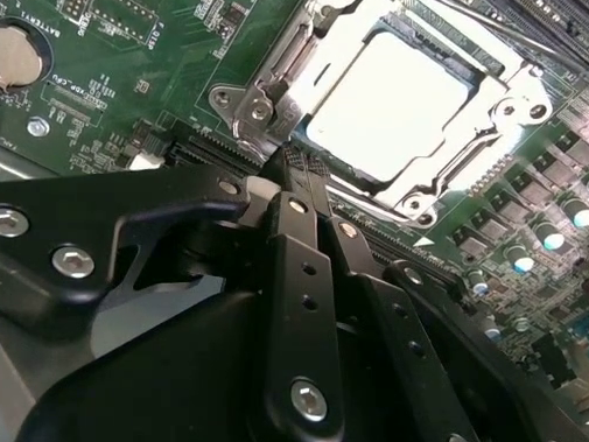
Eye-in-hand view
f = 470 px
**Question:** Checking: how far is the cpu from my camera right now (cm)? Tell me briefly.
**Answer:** The distance between the lens and the cpu is 15.2 centimetres.

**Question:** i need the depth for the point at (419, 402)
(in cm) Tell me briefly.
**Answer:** The camera is separated from the point at (419, 402) by 7.4 centimetres.

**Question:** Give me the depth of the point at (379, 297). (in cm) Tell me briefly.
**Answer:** Measured from the camera, the point at (379, 297) is 9.6 centimetres away.

